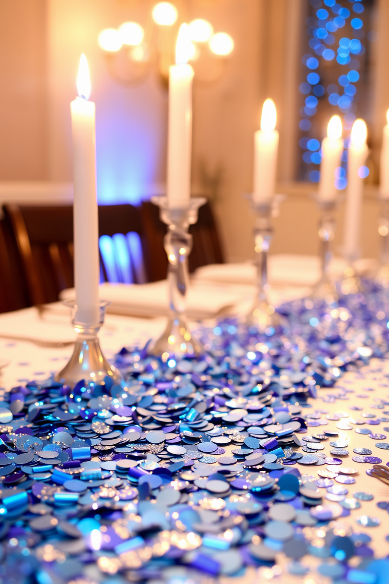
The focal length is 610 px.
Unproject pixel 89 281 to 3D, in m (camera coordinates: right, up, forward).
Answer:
(-0.12, 0.01, 0.71)

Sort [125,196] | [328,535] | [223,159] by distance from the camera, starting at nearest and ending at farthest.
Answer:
[328,535]
[125,196]
[223,159]

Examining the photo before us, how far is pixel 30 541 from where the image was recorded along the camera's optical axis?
394 millimetres

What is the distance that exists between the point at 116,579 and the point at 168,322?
1.82 ft

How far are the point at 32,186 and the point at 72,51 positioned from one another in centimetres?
78

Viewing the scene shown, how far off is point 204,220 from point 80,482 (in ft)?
6.42

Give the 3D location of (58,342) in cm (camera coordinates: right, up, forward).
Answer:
(-21, -8, 94)

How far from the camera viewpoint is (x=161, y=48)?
2.90 meters

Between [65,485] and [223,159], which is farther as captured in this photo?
[223,159]

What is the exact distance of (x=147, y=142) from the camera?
13.4 ft

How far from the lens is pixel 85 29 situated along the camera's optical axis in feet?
10.9

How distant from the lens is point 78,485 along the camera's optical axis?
1.56ft

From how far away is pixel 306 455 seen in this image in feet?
1.83

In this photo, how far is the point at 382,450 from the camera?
23.1 inches

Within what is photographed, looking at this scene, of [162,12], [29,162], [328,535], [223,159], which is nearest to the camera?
[328,535]

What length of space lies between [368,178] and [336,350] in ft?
11.4

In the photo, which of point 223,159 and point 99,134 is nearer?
point 99,134

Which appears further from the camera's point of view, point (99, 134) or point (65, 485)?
point (99, 134)

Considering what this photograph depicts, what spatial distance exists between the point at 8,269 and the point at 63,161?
1.84 metres

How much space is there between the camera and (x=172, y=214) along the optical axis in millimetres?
854

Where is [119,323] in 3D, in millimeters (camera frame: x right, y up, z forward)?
(-141, -59, 1142)

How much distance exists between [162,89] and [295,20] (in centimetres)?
119

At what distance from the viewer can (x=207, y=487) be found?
48cm
